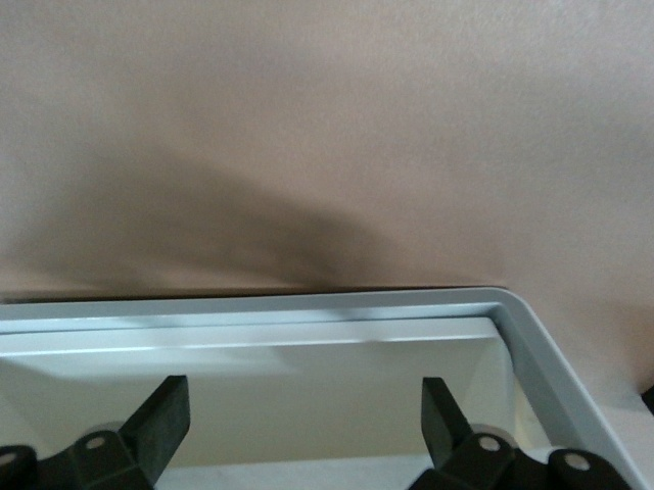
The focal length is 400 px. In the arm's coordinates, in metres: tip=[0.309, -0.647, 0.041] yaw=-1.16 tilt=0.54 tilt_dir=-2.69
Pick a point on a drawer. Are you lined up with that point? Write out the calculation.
Drawer: pixel (307, 337)
Going straight down, the gripper lands at: (306, 349)
Error right in the image ≈ 0.001 m
Error up in the image ≈ 0.005 m
Image right, in the arm's axes = (cos(yaw), sin(yaw)) = (cos(-1.16), sin(-1.16)) = (0.399, -0.917)
Image up, in the arm's axes = (-sin(yaw), cos(yaw)) = (0.917, 0.399)
Move = error right * image right + error up * image up = 0.001 * (0.399, -0.917) + 0.005 * (0.917, 0.399) = (0.005, 0.001) m
Target = tip + move = (0.309, -0.647) + (0.005, 0.001) = (0.314, -0.646) m
Distance to move = sqrt(0.005^2 + 0.001^2) = 0.005 m
Lined up (within 0.02 m)? 0.005 < 0.02, so yes
